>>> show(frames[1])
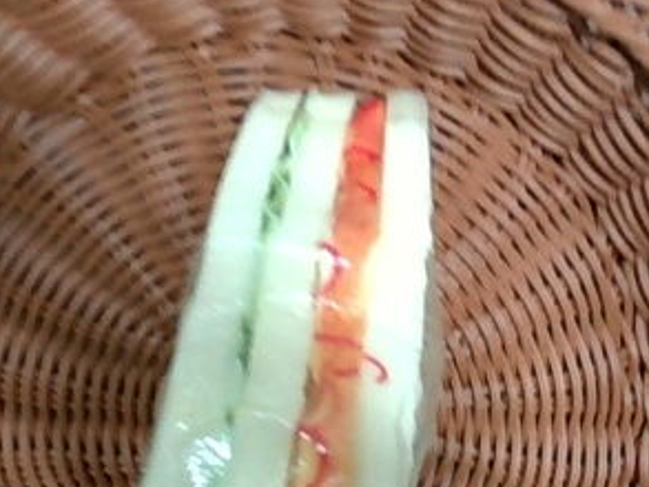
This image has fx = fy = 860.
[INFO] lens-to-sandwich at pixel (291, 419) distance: 16.2 cm
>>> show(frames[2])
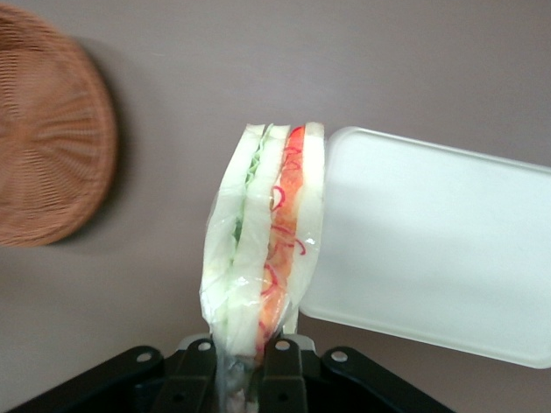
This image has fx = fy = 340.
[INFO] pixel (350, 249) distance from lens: 46.1 cm
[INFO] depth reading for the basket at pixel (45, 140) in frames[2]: 46.0 cm
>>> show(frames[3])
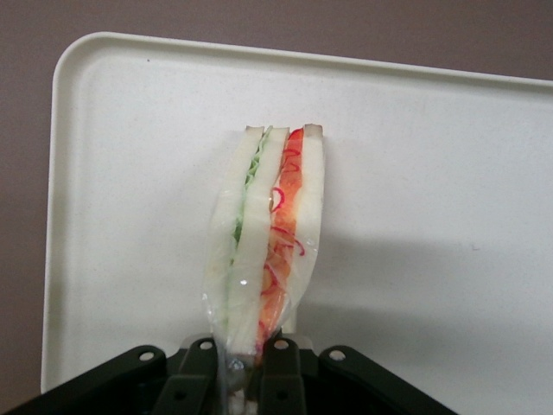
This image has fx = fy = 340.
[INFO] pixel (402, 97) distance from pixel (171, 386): 20.3 cm
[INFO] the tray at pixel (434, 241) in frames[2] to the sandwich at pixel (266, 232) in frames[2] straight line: 37.3 cm
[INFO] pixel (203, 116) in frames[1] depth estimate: 24.2 cm
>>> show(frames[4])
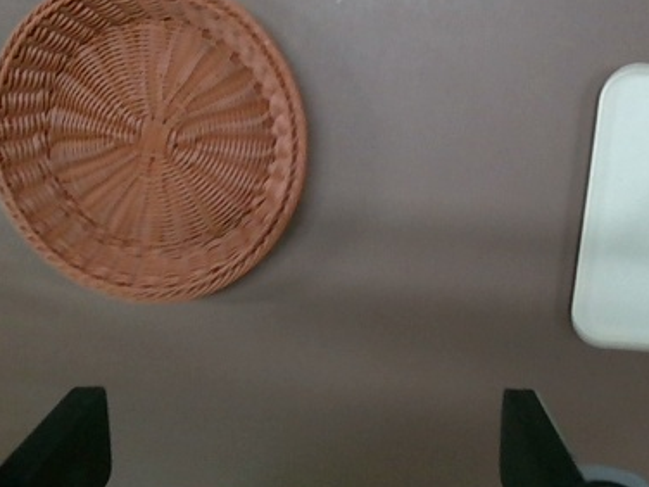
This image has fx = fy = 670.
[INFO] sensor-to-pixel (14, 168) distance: 62.5 cm
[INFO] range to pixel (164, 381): 71.0 cm
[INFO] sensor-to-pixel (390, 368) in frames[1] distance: 17.2 cm
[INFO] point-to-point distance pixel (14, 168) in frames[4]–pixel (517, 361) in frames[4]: 51.2 cm
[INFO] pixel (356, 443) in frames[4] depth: 70.5 cm
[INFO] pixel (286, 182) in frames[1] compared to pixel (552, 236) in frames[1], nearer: pixel (286, 182) in frames[1]
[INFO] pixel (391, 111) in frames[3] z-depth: 21.3 cm
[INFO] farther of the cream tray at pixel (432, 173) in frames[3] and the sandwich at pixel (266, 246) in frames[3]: the cream tray
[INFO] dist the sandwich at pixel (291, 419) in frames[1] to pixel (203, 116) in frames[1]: 11.0 cm
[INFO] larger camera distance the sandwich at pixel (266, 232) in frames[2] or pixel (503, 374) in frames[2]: pixel (503, 374) in frames[2]
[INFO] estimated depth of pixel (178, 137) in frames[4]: 63.0 cm
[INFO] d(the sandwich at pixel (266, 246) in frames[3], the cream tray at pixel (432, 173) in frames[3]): 13.6 cm
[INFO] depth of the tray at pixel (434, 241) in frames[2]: 44.8 cm
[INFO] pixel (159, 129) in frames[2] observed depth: 45.8 cm
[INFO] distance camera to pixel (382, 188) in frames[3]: 21.8 cm
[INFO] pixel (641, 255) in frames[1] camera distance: 24.8 cm
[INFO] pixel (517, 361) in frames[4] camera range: 66.6 cm
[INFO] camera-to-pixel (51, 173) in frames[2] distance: 47.0 cm
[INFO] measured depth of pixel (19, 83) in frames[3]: 21.9 cm
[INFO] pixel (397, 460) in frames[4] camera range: 70.5 cm
